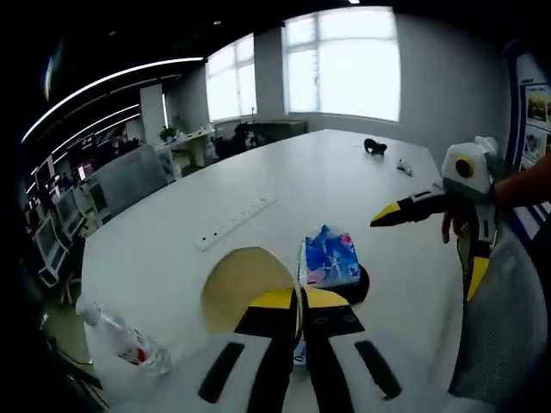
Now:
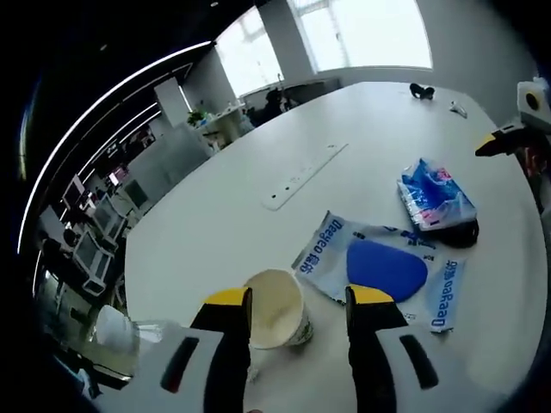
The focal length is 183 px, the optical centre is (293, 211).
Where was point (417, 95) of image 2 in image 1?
[370, 150]
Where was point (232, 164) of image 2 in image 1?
[182, 199]
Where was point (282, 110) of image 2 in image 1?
[247, 145]
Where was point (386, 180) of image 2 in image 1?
[296, 238]
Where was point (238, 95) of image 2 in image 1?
[211, 120]
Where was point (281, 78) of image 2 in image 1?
[254, 112]
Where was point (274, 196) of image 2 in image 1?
[204, 239]
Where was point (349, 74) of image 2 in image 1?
[317, 119]
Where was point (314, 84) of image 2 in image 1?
[281, 125]
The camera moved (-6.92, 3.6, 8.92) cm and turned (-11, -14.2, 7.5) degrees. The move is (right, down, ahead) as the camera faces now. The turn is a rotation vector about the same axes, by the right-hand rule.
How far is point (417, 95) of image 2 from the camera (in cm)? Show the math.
Match in image 1: (370, 150)
Lens distortion: too large to triangulate
Depth by eye ≈ 71.9 cm
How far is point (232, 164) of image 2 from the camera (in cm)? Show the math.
Match in image 1: (182, 199)
Lens distortion: too large to triangulate
Depth by eye ≈ 60.2 cm
